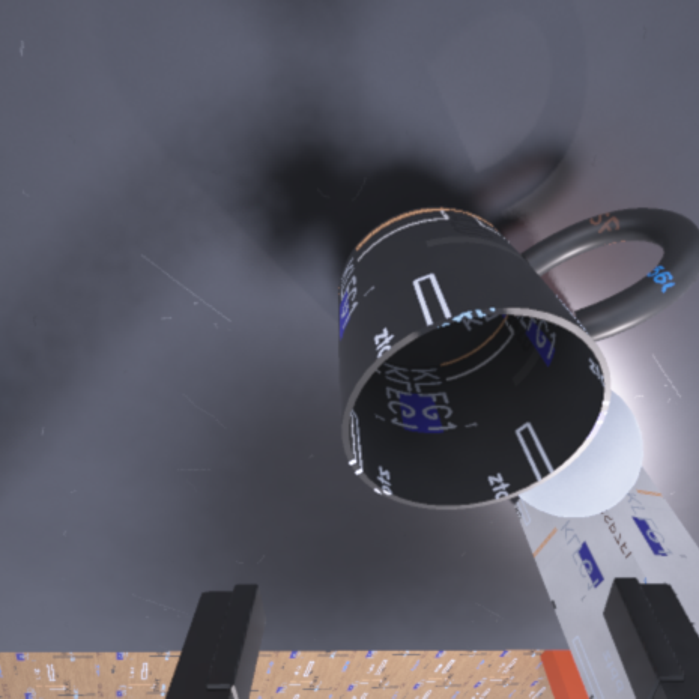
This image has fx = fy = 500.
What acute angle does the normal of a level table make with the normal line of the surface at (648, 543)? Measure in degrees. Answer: 90°
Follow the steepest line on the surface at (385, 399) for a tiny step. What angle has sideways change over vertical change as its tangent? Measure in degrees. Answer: 2°
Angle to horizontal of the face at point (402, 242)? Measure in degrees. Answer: 88°
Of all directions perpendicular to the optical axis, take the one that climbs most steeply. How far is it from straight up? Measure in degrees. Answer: 54°
